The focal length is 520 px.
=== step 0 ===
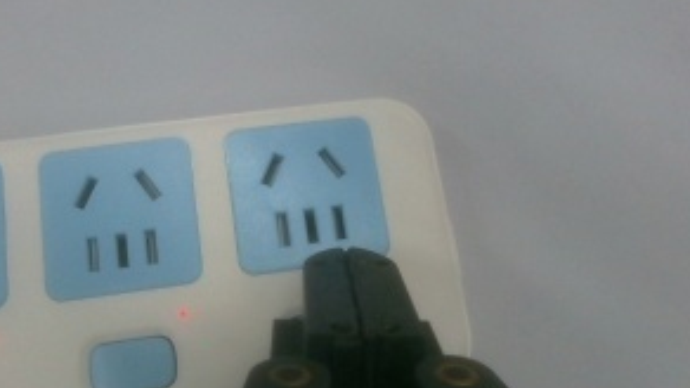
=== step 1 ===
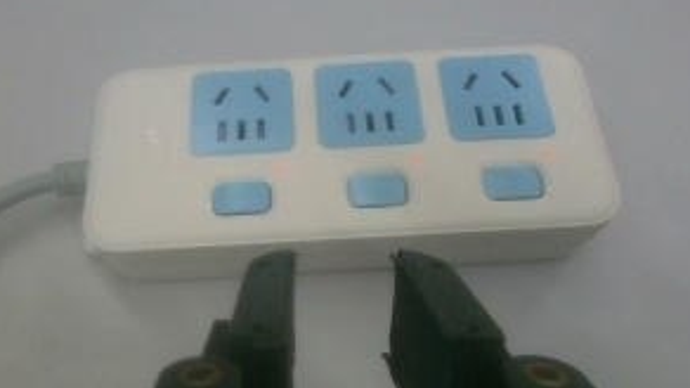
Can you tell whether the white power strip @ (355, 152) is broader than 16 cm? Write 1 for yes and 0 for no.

0

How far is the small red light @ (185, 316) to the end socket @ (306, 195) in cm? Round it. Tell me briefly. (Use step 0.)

Looks like 4 cm.

